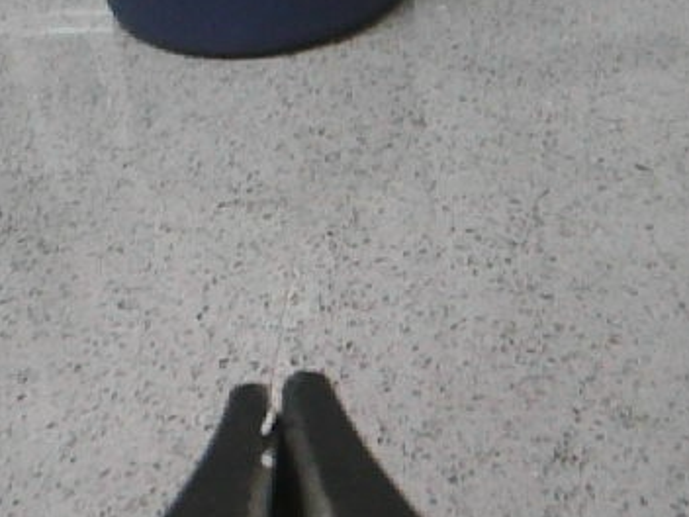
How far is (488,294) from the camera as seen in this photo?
318 mm

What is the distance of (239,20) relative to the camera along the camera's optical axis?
0.422 m

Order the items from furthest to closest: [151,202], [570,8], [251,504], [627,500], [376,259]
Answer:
1. [570,8]
2. [151,202]
3. [376,259]
4. [627,500]
5. [251,504]

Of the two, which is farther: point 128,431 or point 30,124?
point 30,124

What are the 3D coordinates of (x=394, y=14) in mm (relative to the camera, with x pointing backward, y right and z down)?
(-459, 24, -117)

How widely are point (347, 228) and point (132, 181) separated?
0.300ft

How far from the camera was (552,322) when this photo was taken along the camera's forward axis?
30.8 cm

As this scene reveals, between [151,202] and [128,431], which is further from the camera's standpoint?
[151,202]

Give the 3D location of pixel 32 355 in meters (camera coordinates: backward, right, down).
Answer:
(-0.308, -0.101, 0.031)

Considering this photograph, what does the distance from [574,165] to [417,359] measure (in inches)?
4.43

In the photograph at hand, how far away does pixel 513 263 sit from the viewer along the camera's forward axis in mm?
328

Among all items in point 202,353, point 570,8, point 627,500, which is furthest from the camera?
point 570,8

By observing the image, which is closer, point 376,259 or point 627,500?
point 627,500

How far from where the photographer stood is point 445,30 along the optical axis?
1.461ft

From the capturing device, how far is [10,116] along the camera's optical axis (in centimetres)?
41.5

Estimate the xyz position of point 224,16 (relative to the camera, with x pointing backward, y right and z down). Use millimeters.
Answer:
(-421, -53, -108)

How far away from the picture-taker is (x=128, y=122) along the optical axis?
405 millimetres

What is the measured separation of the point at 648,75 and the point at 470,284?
0.481 ft

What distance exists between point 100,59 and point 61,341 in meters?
0.182

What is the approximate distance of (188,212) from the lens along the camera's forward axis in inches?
14.08

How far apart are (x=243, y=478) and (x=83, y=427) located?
0.687ft

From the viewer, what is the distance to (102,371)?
0.301 metres

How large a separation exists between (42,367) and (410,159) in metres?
0.158
